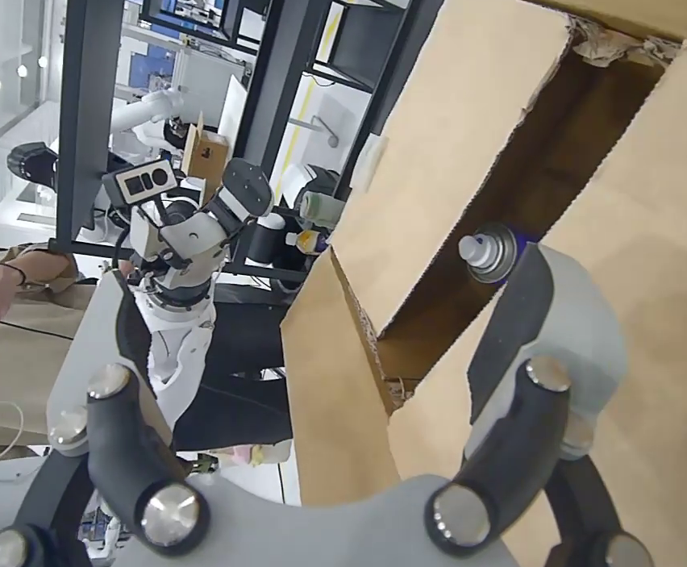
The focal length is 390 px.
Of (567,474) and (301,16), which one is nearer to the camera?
(567,474)

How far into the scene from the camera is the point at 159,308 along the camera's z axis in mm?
412

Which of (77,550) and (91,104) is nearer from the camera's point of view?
(77,550)

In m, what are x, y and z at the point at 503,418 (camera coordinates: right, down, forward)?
(0.028, 0.025, 0.074)

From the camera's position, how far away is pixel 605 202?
0.495 ft

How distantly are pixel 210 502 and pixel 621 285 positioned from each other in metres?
0.153

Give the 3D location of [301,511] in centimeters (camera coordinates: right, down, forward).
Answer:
(-0.7, 3.7, 6.7)

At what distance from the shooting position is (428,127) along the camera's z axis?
0.251 meters

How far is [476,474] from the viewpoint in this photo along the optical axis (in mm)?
69

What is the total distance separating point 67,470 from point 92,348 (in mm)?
24

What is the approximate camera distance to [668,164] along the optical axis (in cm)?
13.2

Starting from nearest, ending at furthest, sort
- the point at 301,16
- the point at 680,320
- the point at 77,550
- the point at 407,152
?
the point at 77,550 < the point at 680,320 < the point at 407,152 < the point at 301,16

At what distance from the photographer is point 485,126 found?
0.209m

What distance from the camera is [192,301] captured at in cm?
41.8

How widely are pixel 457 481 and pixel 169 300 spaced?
387 mm

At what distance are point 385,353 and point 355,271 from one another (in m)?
0.071

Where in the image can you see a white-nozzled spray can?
(488, 251)

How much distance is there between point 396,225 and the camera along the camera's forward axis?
0.280 meters
